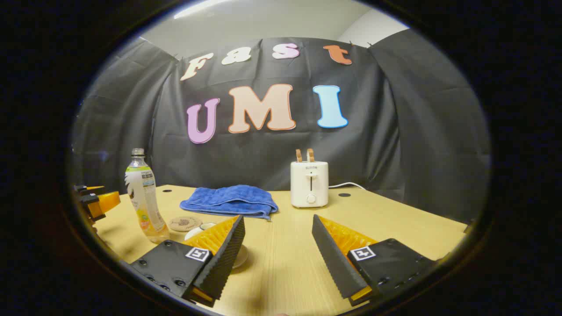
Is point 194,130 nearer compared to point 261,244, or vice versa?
point 261,244

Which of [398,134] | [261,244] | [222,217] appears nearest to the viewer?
[261,244]

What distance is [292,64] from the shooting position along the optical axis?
0.804 meters

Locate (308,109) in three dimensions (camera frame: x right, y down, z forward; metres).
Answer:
(0.162, -0.370, 0.809)

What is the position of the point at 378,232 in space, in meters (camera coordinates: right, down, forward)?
(0.230, 0.191, 0.235)

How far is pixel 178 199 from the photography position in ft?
1.601

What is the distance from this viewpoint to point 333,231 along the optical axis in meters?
0.106

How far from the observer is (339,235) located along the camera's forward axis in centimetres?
9.8

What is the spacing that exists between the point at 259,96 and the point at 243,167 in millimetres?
522

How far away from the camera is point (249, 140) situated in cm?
82.1

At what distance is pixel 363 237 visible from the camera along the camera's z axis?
8.7 centimetres

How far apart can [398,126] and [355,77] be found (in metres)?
0.532

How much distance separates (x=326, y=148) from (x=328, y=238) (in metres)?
0.758

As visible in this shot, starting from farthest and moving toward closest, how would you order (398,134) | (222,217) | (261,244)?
(398,134) → (222,217) → (261,244)

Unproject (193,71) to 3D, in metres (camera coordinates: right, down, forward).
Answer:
(-0.833, -0.960, 0.858)

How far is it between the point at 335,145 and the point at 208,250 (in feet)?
2.739

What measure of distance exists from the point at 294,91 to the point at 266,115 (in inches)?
10.50

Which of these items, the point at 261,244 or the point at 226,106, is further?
the point at 226,106

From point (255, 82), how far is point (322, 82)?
461 millimetres

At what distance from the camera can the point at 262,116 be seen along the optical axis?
2.626ft

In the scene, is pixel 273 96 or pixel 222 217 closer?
pixel 222 217

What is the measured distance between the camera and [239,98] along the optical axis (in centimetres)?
79.2

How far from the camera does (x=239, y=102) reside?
793mm
